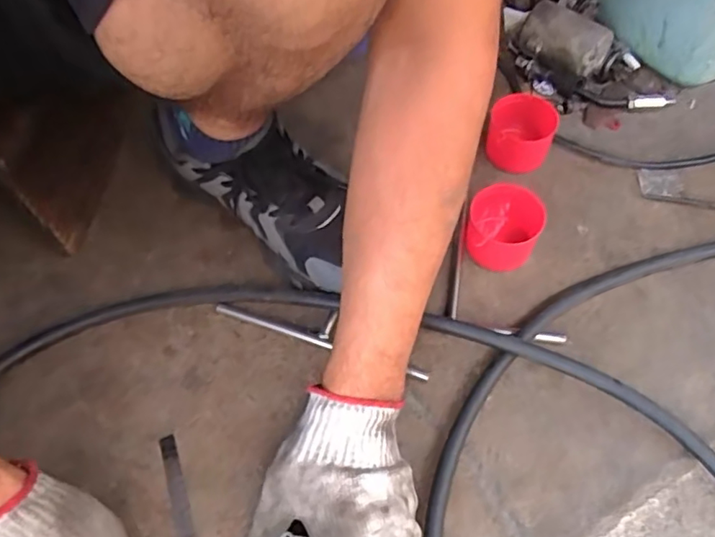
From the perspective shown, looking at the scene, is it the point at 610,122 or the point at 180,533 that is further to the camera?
the point at 610,122

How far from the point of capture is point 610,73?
2.071ft

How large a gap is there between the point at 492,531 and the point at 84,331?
1.255 ft

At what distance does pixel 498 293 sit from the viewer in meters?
0.521

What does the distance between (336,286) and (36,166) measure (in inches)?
10.86

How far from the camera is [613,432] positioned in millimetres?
441

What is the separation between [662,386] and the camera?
0.465 m

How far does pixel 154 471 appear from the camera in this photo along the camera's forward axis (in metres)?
0.447

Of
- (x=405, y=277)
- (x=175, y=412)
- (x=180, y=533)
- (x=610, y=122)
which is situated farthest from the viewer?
(x=610, y=122)

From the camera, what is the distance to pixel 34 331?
526 mm

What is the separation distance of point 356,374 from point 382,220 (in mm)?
103

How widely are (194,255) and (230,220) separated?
0.050m

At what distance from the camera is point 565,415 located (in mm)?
452

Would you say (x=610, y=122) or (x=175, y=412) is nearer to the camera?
(x=175, y=412)

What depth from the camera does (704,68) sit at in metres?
0.617

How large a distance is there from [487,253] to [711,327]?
21.3 centimetres

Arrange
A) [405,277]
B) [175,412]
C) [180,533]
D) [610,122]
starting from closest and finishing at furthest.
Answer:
[405,277]
[180,533]
[175,412]
[610,122]

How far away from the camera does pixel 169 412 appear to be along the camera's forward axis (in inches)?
18.59

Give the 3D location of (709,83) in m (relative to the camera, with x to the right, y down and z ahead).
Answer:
(0.414, -0.216, 0.651)

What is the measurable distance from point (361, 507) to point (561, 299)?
25.3 centimetres

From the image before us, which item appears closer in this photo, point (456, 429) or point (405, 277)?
point (405, 277)

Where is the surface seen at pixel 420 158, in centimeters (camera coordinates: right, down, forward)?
(3.9, -6.5, 34.4)

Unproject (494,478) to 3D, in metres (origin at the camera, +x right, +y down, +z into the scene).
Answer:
(0.107, 0.165, 0.429)
